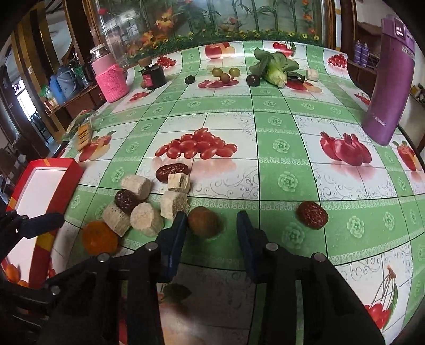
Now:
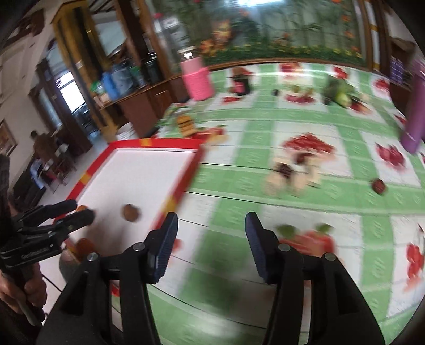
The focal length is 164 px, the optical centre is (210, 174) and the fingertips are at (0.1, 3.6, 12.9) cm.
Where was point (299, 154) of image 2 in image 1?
[163, 169]
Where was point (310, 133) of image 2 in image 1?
[205, 128]
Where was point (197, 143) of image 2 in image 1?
[72, 162]
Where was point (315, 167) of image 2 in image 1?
[173, 191]
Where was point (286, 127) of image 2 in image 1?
[176, 124]
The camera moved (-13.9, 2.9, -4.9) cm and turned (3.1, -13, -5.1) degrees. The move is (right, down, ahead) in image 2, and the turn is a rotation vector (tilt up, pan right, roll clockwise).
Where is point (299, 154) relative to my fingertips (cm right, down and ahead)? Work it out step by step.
Same point in image 1: (163, 169)
Lens distortion: too large to triangulate
Depth ≈ 21.2 cm
Right of the camera ≈ 12.9 cm
Down from the camera ≈ -2.9 cm
From the fingertips = (right, down, depth) - fingertips = (12.9, -2.9, 21.2) - (0.1, 3.6, 12.9) = (12.8, -6.5, 8.3) cm
Between the fingers? no
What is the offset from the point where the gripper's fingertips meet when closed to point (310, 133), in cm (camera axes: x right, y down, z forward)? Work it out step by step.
Same point in image 1: (205, 128)
Lens distortion: too large to triangulate
Depth ≈ 25.4 cm
Right of the camera ≈ 18.4 cm
Down from the camera ≈ -7.7 cm
From the fingertips = (right, down, depth) - fingertips = (18.4, -7.7, 25.4) - (0.1, 3.6, 12.9) = (18.3, -11.3, 12.5) cm
Between the fingers? no
